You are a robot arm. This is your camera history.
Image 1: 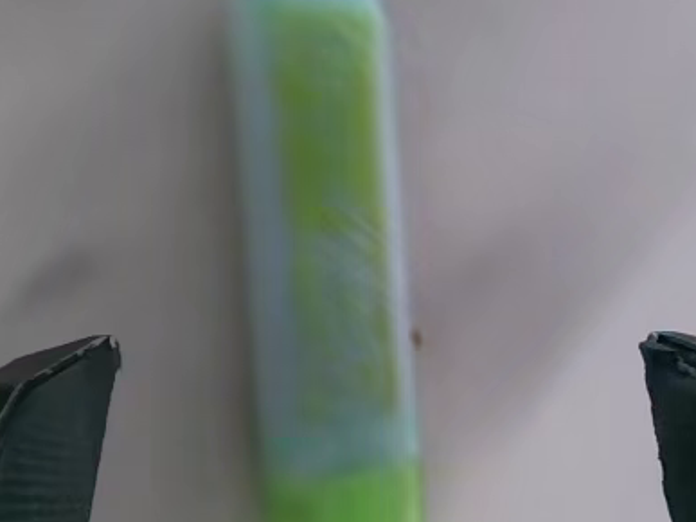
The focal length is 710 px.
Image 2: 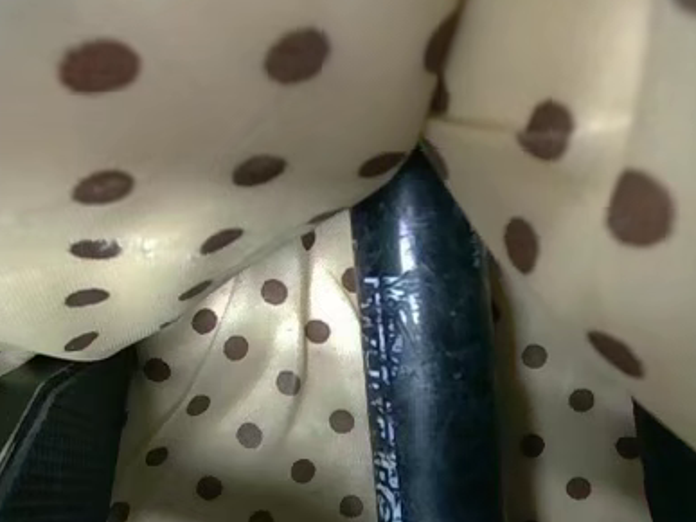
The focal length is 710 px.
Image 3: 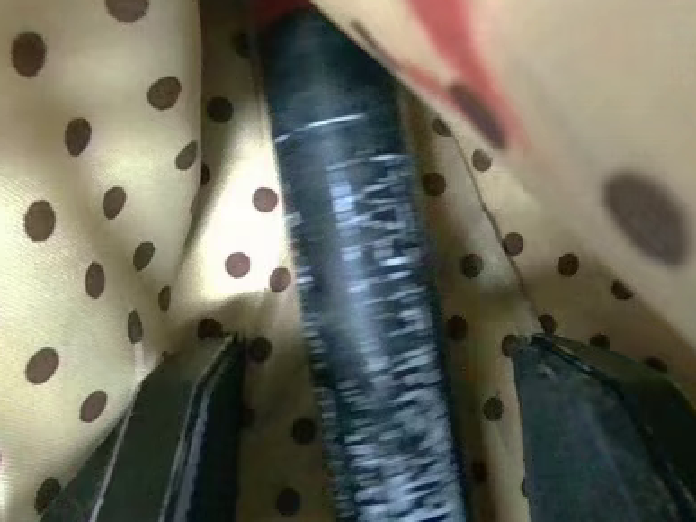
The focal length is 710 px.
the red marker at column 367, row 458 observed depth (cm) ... 9.1
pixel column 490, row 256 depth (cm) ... 10.9
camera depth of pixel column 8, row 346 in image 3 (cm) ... 7.0
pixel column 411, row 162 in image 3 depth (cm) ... 9.2
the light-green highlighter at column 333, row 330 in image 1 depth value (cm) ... 10.4
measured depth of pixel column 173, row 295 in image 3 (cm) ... 9.2
